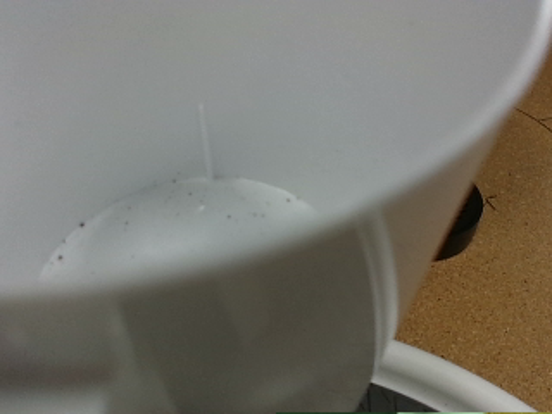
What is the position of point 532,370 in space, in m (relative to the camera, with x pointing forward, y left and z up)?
(0.405, -0.188, -0.124)

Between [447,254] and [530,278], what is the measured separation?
0.236 ft

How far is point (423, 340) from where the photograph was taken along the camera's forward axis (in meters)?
0.42

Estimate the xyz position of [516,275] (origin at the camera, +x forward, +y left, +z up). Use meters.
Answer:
(0.473, -0.206, -0.061)

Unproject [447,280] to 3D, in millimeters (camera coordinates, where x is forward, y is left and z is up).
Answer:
(466, -143, -65)

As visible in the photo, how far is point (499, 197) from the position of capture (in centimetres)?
54.7

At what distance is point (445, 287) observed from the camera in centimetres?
46.1

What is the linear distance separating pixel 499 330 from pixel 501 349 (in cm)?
1.8

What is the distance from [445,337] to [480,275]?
0.08 meters

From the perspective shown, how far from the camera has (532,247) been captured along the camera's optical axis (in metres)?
0.50

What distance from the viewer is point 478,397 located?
0.19m

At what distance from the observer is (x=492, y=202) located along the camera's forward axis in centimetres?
54.1

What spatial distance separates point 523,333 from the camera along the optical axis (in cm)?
42.9

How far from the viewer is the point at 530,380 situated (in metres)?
0.40

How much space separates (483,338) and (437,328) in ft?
0.12

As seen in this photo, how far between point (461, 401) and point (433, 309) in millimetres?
259

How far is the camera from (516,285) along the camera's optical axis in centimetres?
46.4

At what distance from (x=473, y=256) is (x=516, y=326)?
77 mm
